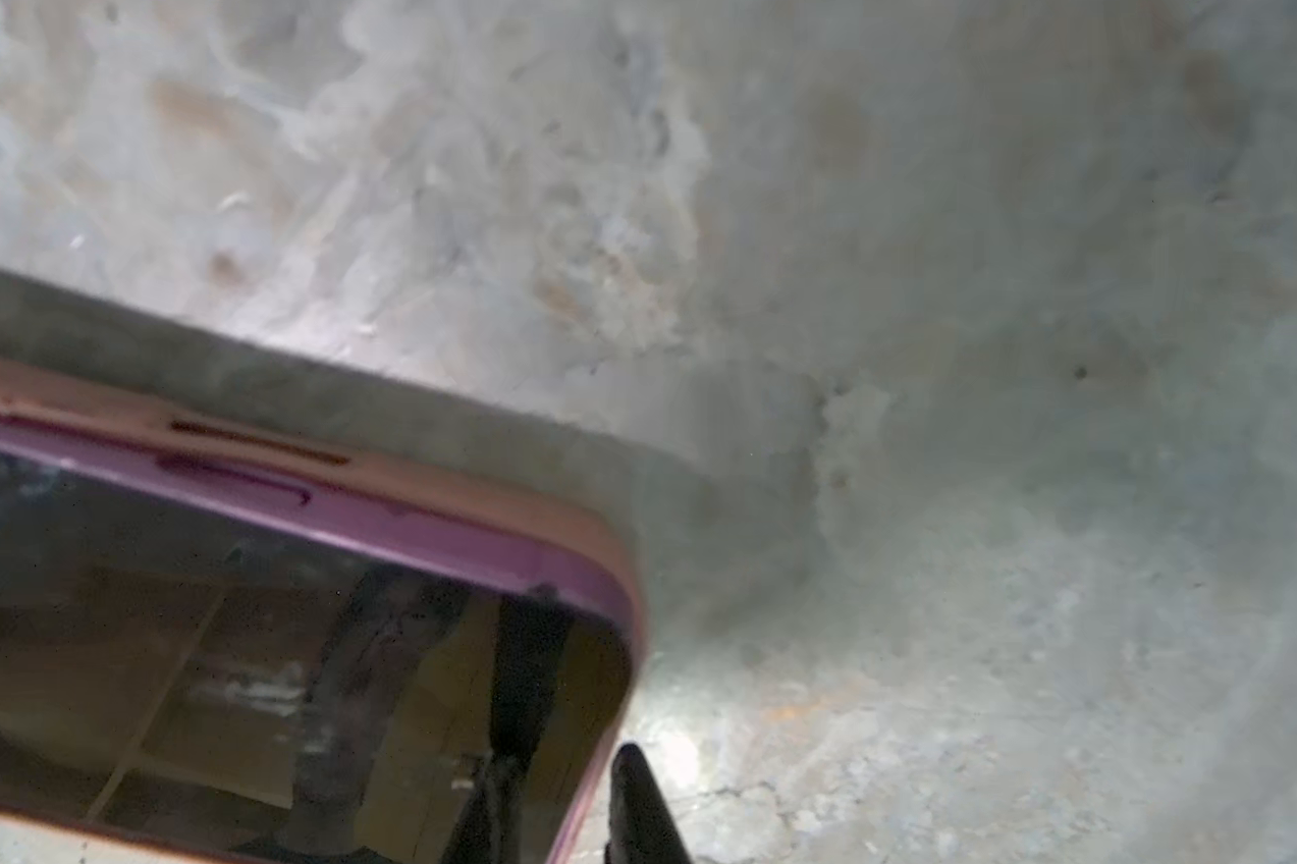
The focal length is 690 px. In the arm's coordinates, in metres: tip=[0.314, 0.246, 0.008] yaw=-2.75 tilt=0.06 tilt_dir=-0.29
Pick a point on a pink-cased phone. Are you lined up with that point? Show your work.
Pink-cased phone: at (434, 521)
Spot straight below the gripper: (557, 699)
Gap right in the image ≈ -0.014 m
Gap up in the image ≈ 0.038 m
Image right, in the arm's axes = (cos(yaw), sin(yaw)) = (cos(-2.75), sin(-2.75)) = (-0.924, -0.382)
Image up, in the arm's axes = (-sin(yaw), cos(yaw)) = (0.382, -0.924)
Move = gap right × image right + gap up × image up = -0.014 × (-0.924, -0.382) + 0.038 × (0.382, -0.924) = (0.027, -0.030) m
Target = tip + move = (0.314, 0.246) + (0.027, -0.030) = (0.341, 0.216) m
Length of the move = √(0.027² + (-0.030)²) = 0.040 m
Lined up (within 0.02 m)? 0.040 ≥ 0.02, so no
